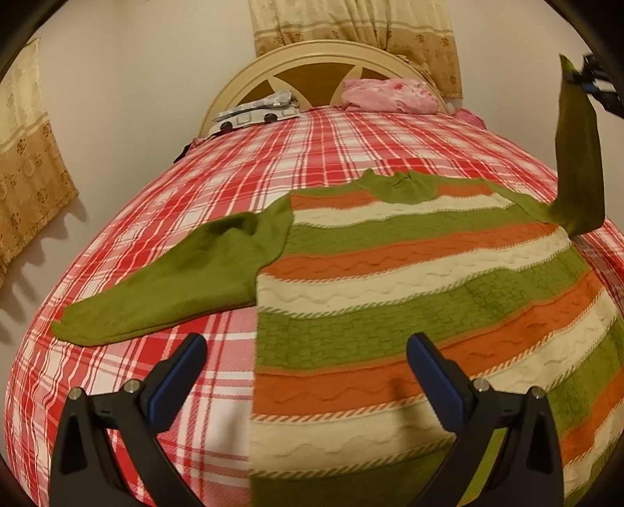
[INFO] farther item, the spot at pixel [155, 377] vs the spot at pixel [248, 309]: The spot at pixel [248, 309].
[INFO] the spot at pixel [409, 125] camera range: 72.6 cm.
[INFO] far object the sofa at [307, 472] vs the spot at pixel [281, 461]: No sofa visible.
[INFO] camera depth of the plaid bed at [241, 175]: 50.6 cm.
